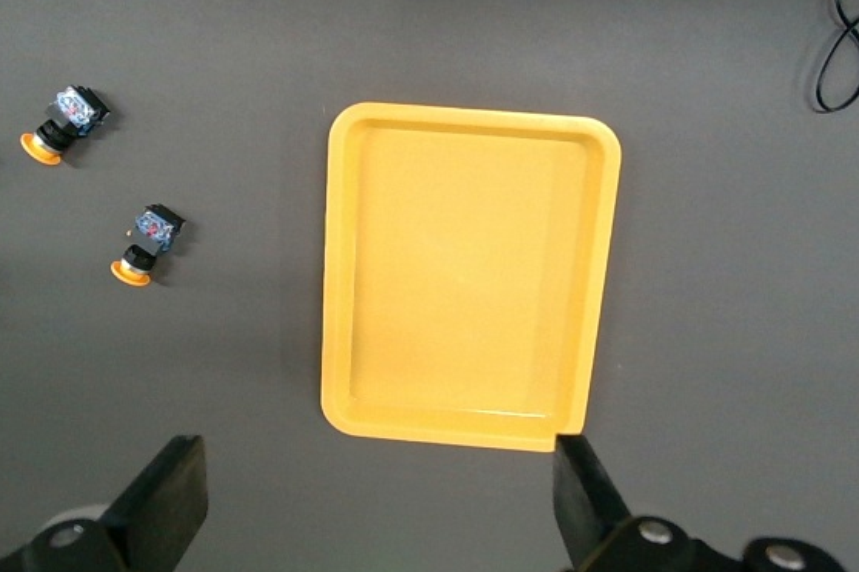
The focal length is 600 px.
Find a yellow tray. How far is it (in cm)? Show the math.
Location: (464, 276)
Edge pixels: (454, 443), (477, 109)
Size in the image = sqrt((477 - 454)^2 + (443 - 109)^2) = 335 px
Actual size ≈ 33.7 cm
Depth = focal length * actual size / size in the image = 600 * 33.7 / 335 = 60.4 cm
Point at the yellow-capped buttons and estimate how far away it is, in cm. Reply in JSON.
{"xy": [65, 123], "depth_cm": 57.7}
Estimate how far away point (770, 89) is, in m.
0.54
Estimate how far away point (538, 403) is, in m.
0.62
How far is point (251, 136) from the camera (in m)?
0.58
